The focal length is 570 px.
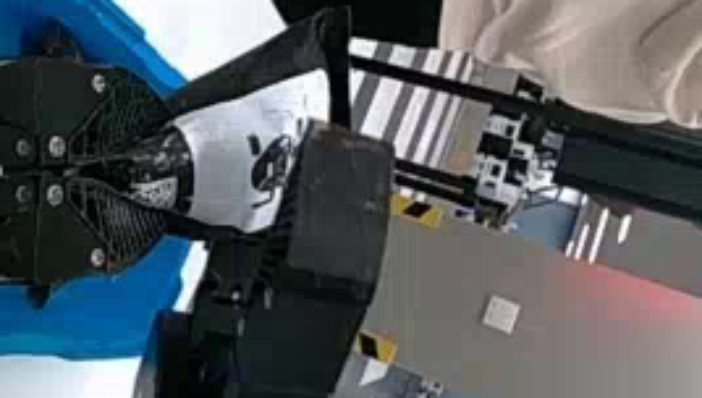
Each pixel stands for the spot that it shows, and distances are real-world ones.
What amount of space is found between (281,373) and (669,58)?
0.94 m

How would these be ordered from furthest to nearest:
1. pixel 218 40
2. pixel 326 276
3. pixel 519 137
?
pixel 519 137, pixel 218 40, pixel 326 276

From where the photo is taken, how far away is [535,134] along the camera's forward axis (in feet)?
27.23

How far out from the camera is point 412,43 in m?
1.16

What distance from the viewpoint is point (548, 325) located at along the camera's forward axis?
2348mm

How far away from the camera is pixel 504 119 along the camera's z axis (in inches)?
329.27

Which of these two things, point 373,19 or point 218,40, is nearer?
point 218,40

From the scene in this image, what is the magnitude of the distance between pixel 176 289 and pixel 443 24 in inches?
29.74

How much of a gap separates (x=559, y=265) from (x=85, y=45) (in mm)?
2334

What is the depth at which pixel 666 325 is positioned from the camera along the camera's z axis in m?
2.27

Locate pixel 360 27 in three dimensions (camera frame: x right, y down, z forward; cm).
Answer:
(1.9, -36.0, 116.8)

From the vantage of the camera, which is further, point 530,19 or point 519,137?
point 519,137

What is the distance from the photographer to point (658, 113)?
1015 mm

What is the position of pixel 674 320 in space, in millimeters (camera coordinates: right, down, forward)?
(1286, 484, 2278)

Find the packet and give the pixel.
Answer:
(250,158)

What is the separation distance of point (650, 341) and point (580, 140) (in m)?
0.95

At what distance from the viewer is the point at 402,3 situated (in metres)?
1.08

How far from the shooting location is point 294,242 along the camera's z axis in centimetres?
13.9
